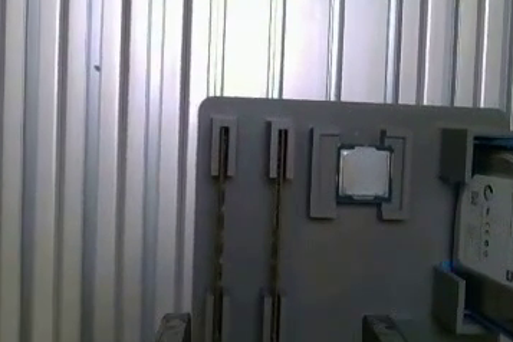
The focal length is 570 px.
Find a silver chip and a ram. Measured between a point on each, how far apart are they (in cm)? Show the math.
Silver chip: pixel (361, 173), depth ≈ 36.0 cm
Ram: pixel (278, 234), depth ≈ 36.5 cm
Difference across the image ≈ 6.6 cm
Depth difference = 36.5 - 36.0 = 0.5 cm
Total distance = sqrt(difference across the image^2 + depth difference^2) = sqrt(6.6^2 + 0.5^2) = 6.6 cm
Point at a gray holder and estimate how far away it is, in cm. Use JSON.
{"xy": [351, 278], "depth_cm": 37.4}
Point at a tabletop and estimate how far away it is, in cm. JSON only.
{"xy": [36, 163], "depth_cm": 36.7}
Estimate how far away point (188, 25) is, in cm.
36.9
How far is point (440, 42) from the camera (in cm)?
37.7
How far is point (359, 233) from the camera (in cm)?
37.3
